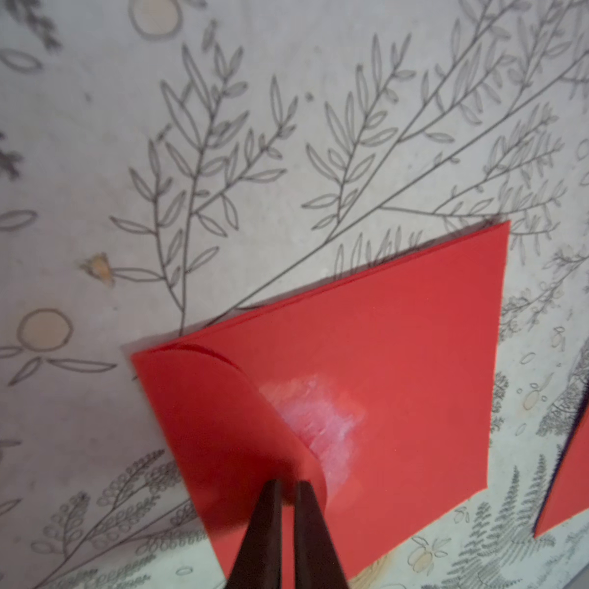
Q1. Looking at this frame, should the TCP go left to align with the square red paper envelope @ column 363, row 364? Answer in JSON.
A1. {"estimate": false}

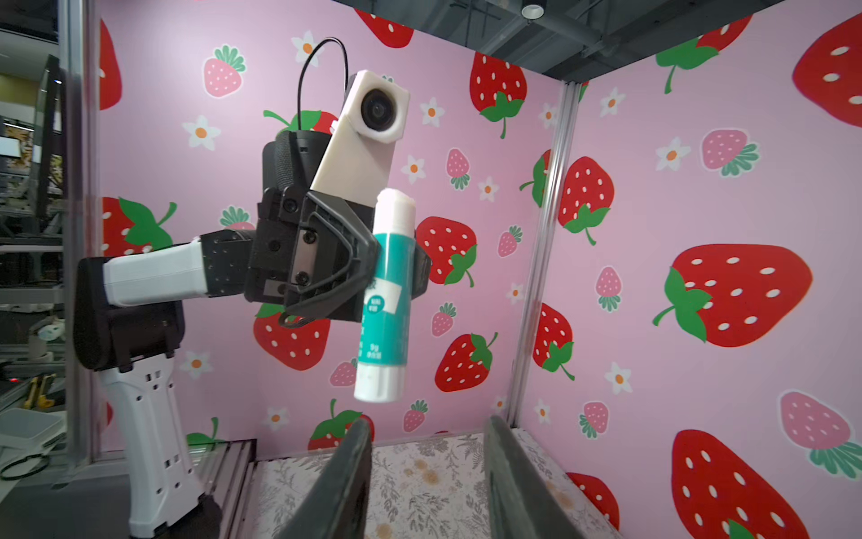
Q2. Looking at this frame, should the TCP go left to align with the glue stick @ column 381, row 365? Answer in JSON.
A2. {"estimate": true}

